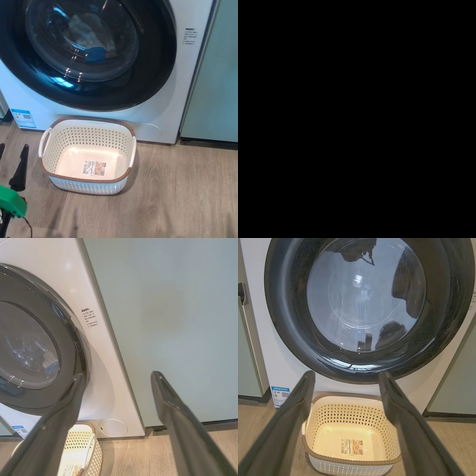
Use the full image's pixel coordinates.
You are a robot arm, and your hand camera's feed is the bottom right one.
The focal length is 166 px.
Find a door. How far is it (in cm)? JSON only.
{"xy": [284, 319], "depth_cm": 41.8}
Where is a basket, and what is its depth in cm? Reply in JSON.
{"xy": [348, 467], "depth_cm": 41.9}
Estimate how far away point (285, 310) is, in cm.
40.8
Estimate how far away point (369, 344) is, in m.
0.480
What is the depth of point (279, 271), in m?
0.359
